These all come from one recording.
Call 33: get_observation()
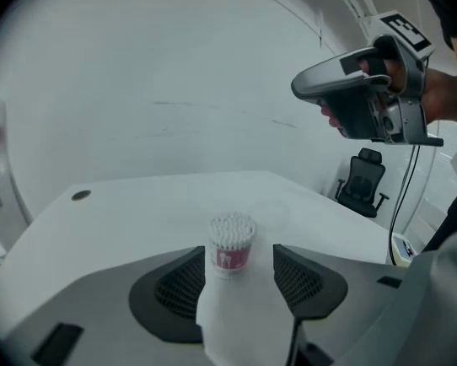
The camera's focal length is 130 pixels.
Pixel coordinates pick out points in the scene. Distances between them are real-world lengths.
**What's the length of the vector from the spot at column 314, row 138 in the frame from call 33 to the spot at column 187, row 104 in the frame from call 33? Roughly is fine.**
~114 cm

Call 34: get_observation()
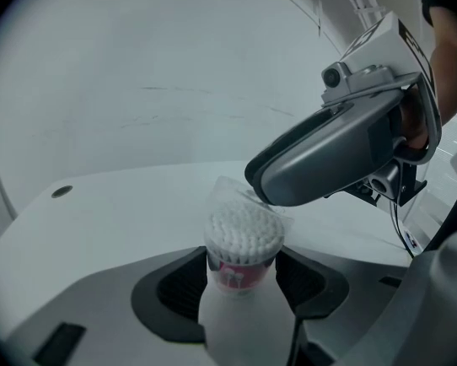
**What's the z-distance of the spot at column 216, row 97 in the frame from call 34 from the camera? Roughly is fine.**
~57 cm

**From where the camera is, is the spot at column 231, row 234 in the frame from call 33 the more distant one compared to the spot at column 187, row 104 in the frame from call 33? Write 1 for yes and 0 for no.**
0

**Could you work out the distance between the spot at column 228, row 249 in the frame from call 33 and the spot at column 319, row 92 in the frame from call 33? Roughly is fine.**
~18 cm

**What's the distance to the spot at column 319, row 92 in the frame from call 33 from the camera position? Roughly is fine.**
~9 cm

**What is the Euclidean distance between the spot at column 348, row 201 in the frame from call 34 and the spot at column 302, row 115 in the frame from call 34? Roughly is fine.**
~88 cm

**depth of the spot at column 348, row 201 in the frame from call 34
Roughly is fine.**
~28 cm

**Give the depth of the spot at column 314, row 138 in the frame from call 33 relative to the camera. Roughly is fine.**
~104 cm

